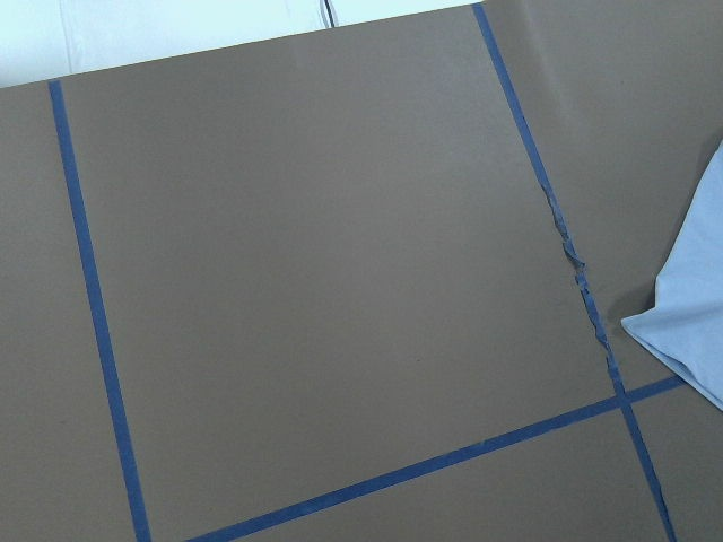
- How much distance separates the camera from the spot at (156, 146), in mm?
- 450 mm
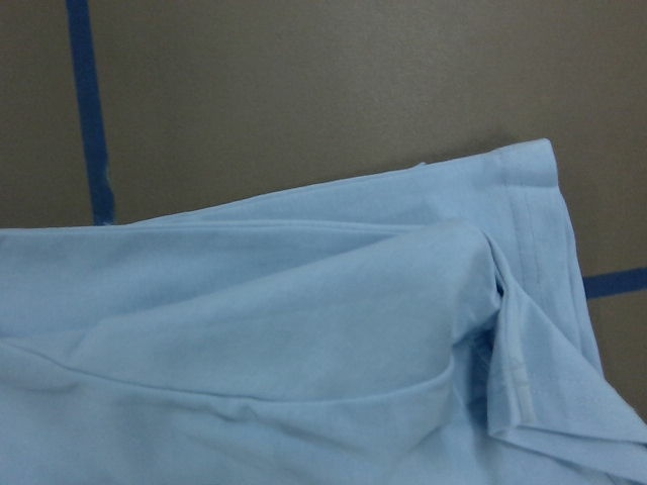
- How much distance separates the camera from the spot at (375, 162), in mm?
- 210 mm
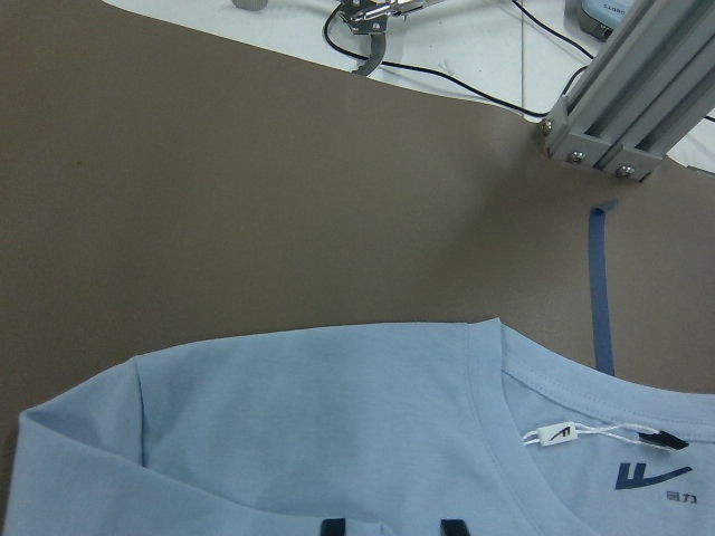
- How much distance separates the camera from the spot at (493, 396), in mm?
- 242 mm
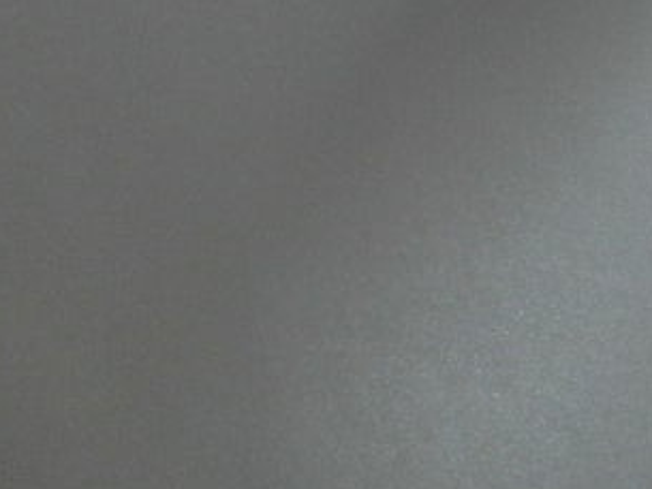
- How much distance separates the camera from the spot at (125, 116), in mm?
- 231 mm
